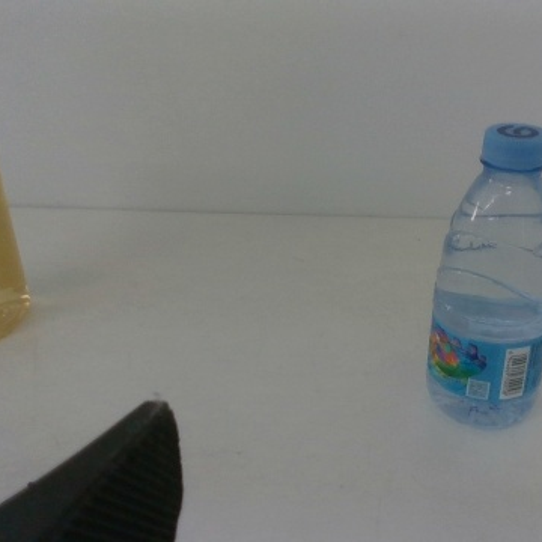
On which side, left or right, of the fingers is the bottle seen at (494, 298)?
To bring the tool in line with the bottle seen at (494, 298), nudge it right.

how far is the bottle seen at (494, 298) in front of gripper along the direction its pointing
Along the tool axis, the bottle seen at (494, 298) sits beyond the tool tip by 21.6 cm.

